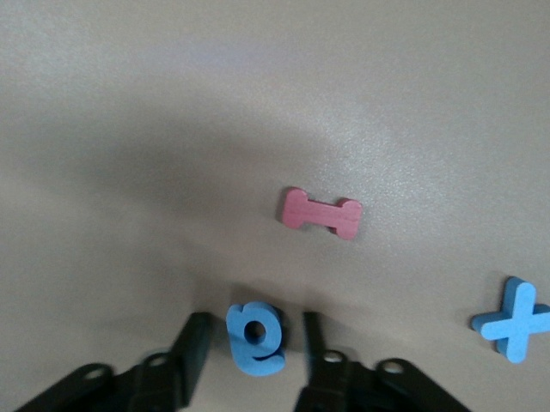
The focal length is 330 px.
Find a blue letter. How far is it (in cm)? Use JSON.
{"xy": [255, 337], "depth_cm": 15.3}
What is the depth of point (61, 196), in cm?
14.5
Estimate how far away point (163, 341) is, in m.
0.155
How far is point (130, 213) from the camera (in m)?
0.146
